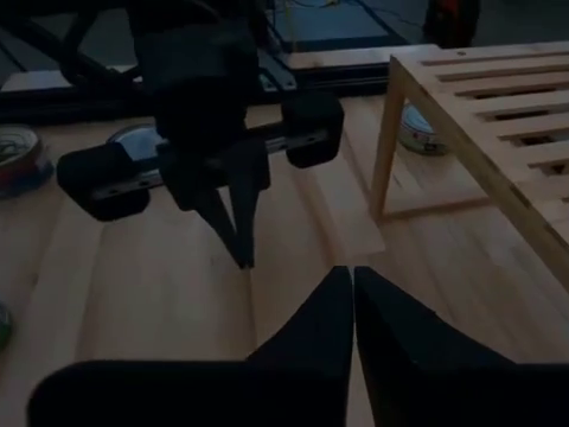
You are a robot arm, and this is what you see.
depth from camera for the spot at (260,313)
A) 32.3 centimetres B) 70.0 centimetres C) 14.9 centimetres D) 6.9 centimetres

A)

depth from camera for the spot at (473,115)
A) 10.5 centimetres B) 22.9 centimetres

B)

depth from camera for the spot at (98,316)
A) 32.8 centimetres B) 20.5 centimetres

A)

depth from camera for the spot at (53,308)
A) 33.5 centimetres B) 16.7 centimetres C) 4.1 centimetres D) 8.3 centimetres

A)

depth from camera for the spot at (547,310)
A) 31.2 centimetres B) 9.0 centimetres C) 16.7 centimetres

A)

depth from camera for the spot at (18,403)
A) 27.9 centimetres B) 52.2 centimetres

A)

